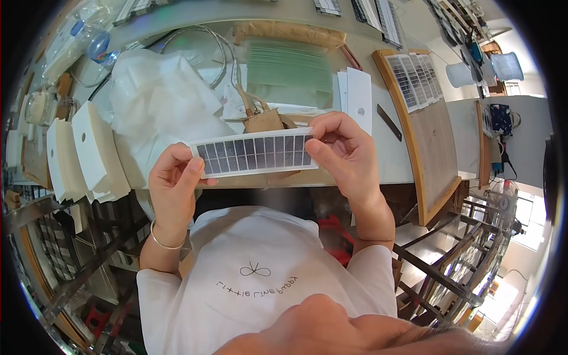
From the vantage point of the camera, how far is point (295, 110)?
0.289 metres

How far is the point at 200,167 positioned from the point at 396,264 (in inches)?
48.82

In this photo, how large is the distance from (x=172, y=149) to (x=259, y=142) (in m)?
0.105

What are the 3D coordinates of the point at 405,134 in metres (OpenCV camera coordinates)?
(0.296, -0.107, 0.354)

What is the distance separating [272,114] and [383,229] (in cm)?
29.1

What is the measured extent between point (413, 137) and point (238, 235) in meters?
0.454

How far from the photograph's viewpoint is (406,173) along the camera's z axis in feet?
1.240

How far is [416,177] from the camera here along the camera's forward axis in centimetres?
37.1

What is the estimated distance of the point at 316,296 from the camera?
8.3 cm

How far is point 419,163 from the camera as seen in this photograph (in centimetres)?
35.8

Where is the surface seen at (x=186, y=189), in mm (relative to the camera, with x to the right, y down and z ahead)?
(-109, 12, 189)

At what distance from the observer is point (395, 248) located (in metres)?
0.995

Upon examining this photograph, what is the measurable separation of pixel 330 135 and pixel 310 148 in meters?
0.058

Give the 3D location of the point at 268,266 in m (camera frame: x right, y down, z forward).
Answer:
(-0.021, 0.143, 0.274)

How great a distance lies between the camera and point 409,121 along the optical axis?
1.106 feet

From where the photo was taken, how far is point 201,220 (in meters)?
0.458

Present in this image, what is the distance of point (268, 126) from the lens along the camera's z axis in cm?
24.8
